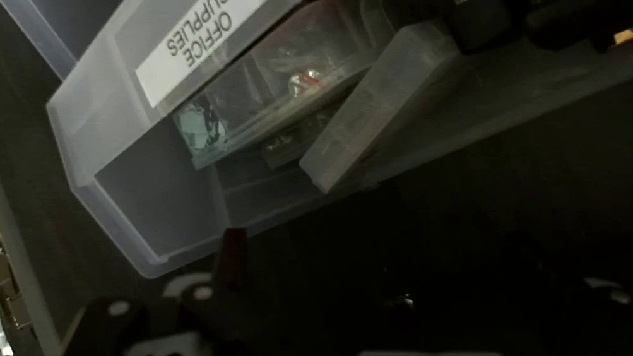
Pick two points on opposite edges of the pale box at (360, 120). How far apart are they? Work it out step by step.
Real size ≈ 10.0 cm
Endpoints: (306, 172), (451, 35)
Apparent size = √((451 − 306)² + (172 − 35)²) = 199 px
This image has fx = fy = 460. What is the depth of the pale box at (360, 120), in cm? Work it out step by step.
Depth = focal length × real size / apparent size = 460 × 10.0 / 199 = 23.1 cm
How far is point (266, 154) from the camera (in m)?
0.34
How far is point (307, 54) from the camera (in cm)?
21.8
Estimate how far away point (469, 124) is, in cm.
36.0
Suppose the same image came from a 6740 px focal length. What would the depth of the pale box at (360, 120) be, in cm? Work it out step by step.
Depth = focal length × real size / apparent size = 6740 × 10.0 / 199 = 338.7 cm
